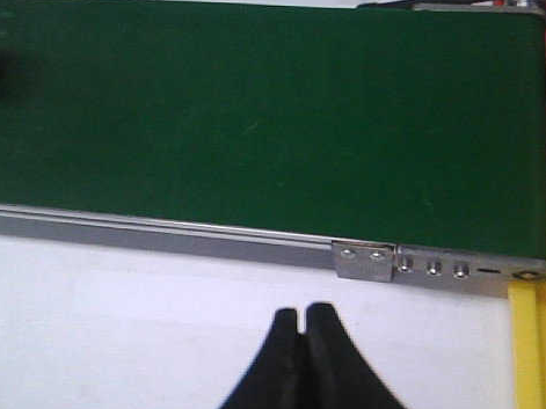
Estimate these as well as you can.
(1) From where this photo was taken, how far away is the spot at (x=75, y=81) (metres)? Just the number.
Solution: 0.363
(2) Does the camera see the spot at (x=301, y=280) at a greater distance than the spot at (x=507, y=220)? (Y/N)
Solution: Y.
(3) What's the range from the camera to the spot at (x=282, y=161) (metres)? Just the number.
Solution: 0.323
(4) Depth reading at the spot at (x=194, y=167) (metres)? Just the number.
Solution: 0.329
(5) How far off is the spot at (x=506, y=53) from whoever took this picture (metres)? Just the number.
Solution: 0.326
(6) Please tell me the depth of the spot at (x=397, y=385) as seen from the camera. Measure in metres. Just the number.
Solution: 0.339
